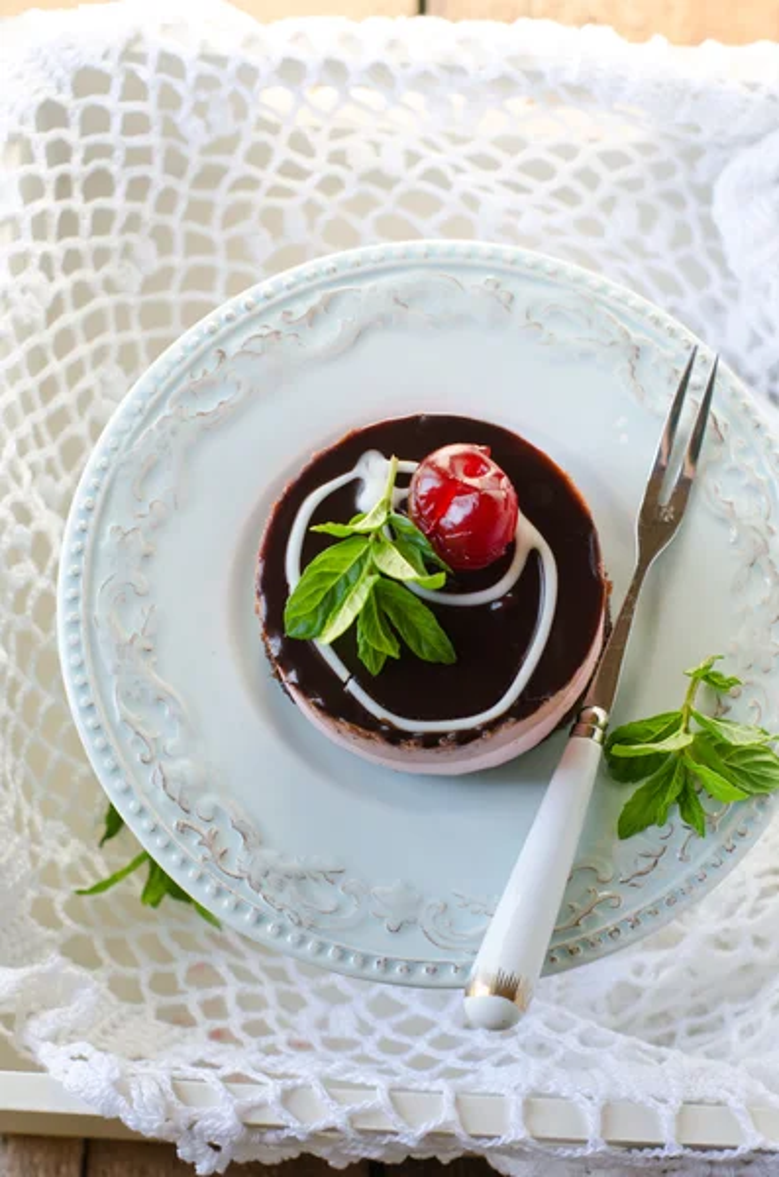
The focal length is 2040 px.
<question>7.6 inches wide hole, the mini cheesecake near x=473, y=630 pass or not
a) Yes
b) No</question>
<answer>a)</answer>
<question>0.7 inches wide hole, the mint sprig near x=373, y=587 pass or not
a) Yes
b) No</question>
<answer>b)</answer>
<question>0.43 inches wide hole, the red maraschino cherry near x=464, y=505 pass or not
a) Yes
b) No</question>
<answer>b)</answer>
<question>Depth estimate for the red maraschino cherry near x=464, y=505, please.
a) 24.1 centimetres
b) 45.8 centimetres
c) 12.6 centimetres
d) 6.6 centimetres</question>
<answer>b)</answer>
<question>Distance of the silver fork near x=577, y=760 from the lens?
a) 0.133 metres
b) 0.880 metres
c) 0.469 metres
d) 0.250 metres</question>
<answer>c)</answer>
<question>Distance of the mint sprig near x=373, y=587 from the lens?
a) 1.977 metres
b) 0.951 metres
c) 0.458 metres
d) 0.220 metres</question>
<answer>c)</answer>
